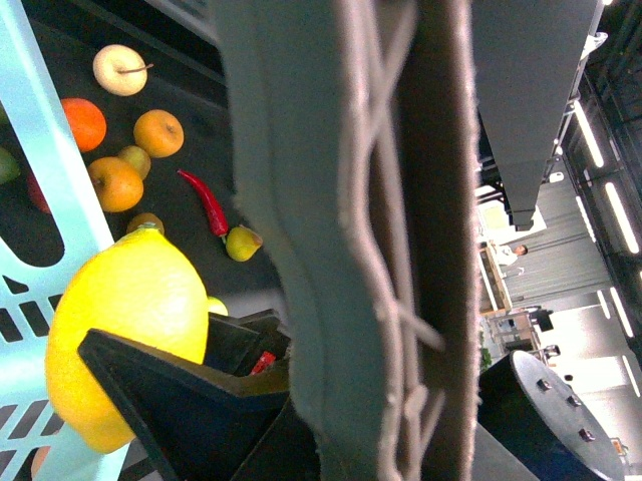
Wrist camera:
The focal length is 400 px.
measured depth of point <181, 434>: 12 centimeters
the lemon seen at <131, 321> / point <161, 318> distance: 1 centimeter
